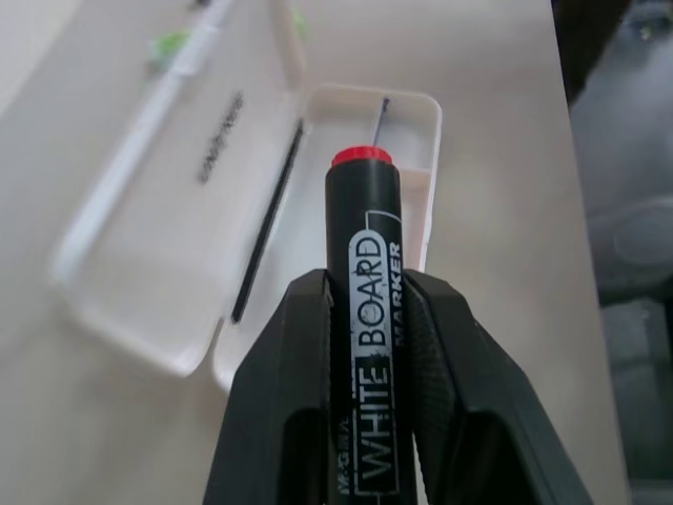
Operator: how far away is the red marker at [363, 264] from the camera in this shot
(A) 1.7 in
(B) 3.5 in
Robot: B
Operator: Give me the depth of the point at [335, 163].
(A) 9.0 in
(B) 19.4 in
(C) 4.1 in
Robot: C
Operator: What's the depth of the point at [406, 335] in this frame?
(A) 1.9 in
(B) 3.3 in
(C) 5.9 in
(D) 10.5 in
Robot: B
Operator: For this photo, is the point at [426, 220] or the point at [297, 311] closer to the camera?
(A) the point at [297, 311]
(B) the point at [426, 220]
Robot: A
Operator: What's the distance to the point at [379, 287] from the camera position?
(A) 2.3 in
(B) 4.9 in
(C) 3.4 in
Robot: C
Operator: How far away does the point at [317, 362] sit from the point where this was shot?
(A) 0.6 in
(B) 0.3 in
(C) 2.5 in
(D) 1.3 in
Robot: C
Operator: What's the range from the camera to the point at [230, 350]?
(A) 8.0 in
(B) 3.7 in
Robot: A
